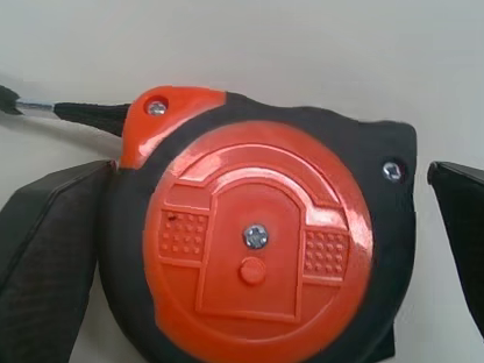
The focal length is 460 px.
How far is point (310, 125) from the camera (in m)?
0.090
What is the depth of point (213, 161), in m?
0.083
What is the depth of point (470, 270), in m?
0.084
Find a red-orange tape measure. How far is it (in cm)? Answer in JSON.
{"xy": [254, 258], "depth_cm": 7.8}
